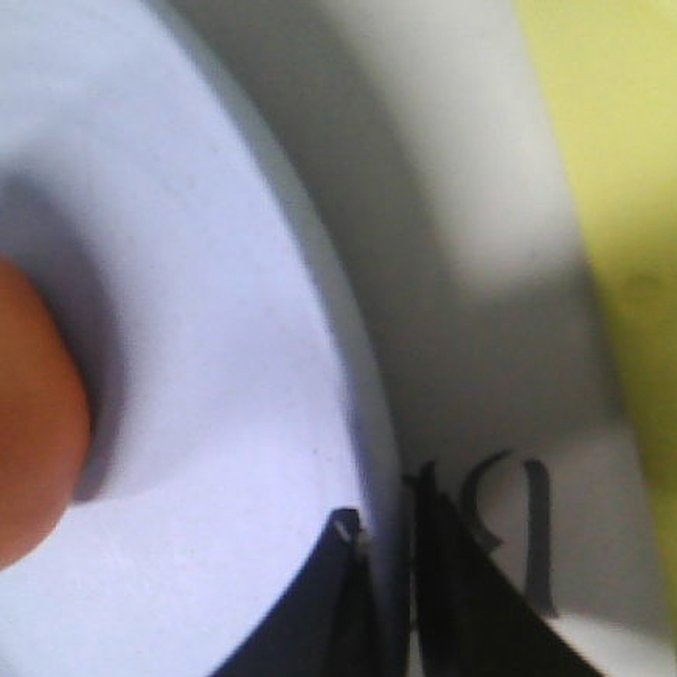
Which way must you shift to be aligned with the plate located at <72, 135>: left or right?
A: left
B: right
A
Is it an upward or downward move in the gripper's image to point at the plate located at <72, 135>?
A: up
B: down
A
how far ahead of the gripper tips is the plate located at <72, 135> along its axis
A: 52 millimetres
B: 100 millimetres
A
